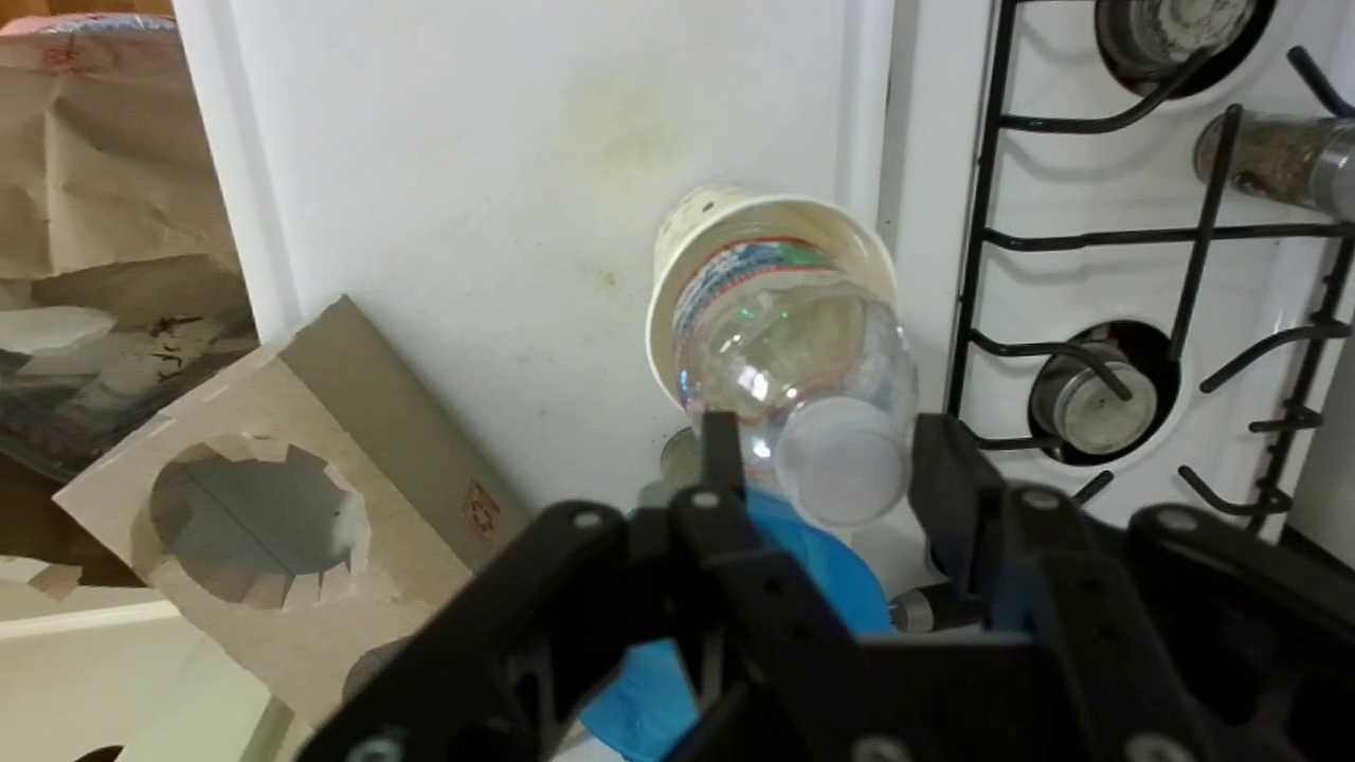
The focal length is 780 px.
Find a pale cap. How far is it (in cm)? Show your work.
Location: (844, 464)
Edge pixels: (808, 402), (871, 521)
Span in pixels = √((871 − 808)² + (521 − 402)²) = 135 px
Actual span ≈ 2.9 cm
Depth = focal length × actual span ÷ span in pixels = 780 × 2.9 ÷ 135 = 16.8 cm
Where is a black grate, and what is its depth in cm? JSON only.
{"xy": [1101, 236], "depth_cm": 39.7}
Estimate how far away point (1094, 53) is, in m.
0.403
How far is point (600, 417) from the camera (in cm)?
38.2
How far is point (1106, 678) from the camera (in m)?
0.079
